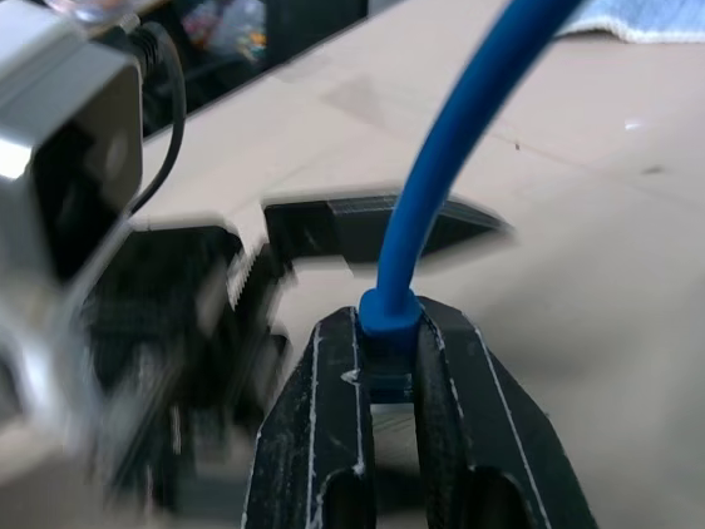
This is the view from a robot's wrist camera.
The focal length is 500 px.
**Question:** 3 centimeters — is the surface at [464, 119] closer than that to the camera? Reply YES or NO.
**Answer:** NO

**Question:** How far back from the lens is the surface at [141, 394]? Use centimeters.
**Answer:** 11.1 centimeters

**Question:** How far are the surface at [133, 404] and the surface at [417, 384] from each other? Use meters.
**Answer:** 0.069 meters

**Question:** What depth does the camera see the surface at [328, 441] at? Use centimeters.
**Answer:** 6.1 centimeters

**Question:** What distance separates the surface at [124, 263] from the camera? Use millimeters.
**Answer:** 118 millimeters

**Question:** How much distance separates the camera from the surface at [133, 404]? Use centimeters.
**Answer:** 11.1 centimeters

